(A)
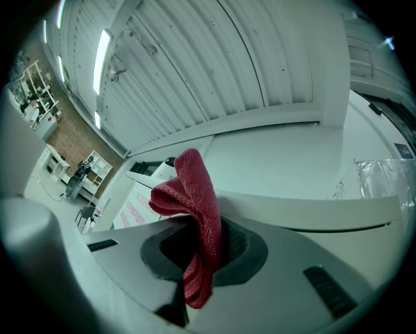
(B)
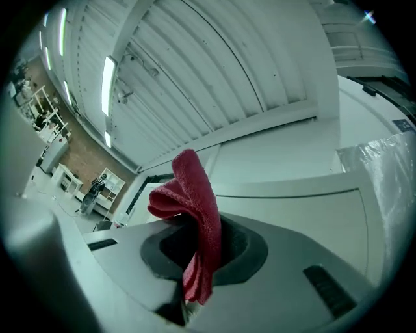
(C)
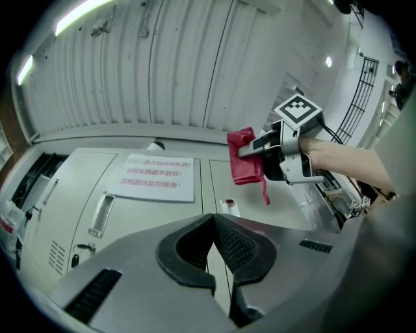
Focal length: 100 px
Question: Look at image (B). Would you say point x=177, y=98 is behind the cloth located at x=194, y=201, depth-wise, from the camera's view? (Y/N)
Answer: Y.

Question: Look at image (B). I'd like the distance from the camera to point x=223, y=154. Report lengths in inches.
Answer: The camera is 44.7 inches from point x=223, y=154.

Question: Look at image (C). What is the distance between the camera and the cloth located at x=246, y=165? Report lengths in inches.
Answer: Roughly 8.3 inches.

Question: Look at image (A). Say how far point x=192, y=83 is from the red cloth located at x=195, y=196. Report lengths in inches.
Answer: Somewhere around 49.8 inches.

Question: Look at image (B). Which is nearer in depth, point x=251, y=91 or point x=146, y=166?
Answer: It looks like point x=251, y=91 is nearer.

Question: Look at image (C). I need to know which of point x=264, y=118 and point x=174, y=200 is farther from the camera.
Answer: That's point x=264, y=118.

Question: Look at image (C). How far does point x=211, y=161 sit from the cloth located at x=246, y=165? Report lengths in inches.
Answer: Best guess: 5.5 inches.

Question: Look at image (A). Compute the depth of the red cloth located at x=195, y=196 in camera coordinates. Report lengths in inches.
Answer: It's roughly 3.0 inches from the lens.

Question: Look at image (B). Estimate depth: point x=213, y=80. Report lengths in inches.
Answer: Estimated at 33.6 inches.

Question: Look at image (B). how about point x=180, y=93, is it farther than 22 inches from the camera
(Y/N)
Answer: Y.

